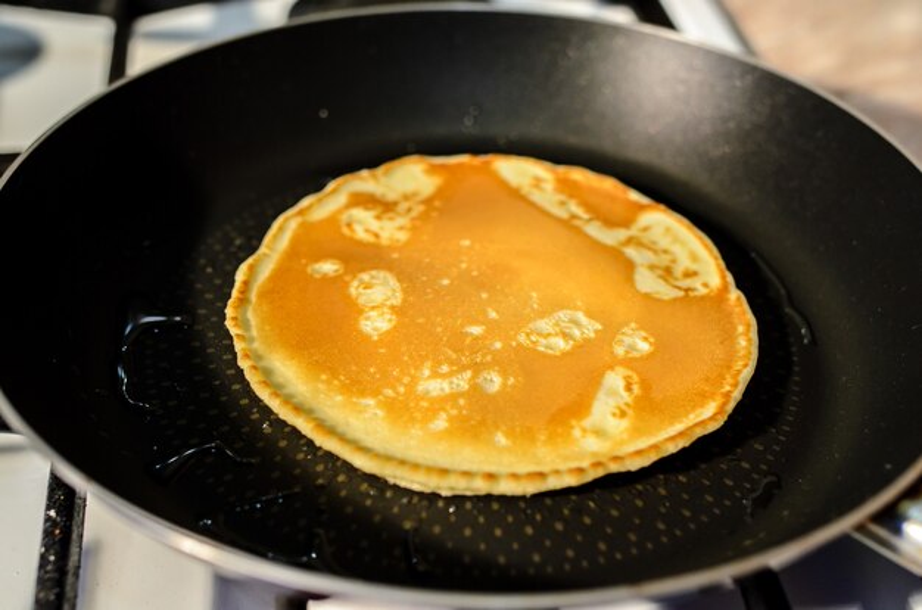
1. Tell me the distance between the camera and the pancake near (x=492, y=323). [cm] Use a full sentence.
Relative to the camera, the pancake near (x=492, y=323) sits at a depth of 37.3cm.
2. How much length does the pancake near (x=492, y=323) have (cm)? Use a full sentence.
Tip to tip, the pancake near (x=492, y=323) measures about 15.5cm.
